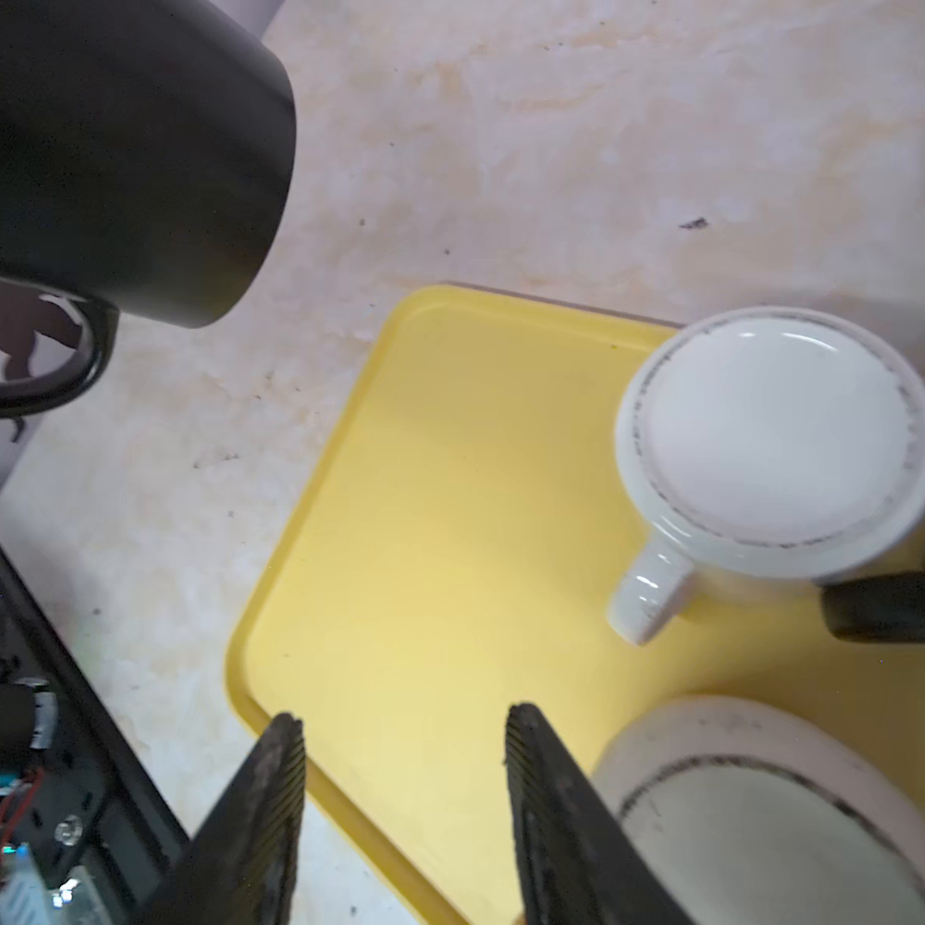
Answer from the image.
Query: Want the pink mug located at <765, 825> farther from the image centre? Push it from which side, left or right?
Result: left
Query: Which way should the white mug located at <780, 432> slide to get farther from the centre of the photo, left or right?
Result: right
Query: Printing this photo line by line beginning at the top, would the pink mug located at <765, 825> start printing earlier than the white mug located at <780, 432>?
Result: no
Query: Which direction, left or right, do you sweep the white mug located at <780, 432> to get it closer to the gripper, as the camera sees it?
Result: left
